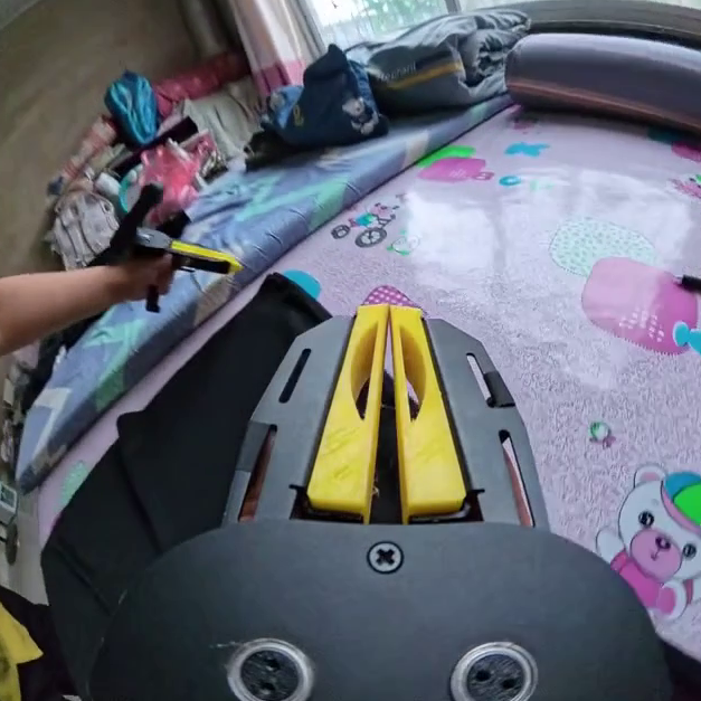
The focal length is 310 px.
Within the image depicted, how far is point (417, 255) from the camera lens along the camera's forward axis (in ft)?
1.517

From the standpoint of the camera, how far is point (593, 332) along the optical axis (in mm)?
275

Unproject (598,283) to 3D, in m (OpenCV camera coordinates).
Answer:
(0.303, -0.074, 0.302)

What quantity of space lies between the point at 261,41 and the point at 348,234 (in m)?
2.252

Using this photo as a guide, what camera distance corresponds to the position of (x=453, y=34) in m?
0.561

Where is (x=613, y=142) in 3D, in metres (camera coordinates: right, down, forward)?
(0.606, -0.466, 0.456)

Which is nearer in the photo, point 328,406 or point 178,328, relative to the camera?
point 328,406

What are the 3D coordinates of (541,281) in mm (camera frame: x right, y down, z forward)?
(240, -83, 342)

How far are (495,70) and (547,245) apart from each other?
2.820 ft

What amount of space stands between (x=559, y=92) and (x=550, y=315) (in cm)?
79.0

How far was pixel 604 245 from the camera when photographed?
32.7 cm

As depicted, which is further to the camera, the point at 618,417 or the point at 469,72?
the point at 469,72

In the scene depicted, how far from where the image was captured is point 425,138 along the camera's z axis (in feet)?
2.221

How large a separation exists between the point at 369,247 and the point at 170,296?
0.428 metres

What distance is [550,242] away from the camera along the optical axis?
14.65 inches

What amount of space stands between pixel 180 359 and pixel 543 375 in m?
0.572

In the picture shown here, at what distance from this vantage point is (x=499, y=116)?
741 millimetres

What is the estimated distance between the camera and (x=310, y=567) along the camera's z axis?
4.7 centimetres

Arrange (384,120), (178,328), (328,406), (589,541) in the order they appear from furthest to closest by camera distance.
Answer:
1. (384,120)
2. (178,328)
3. (589,541)
4. (328,406)

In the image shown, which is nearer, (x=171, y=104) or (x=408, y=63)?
(x=408, y=63)

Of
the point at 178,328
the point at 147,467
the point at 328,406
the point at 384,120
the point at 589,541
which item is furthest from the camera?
the point at 384,120

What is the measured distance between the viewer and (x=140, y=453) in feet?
1.372

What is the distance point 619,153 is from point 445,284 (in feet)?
1.811
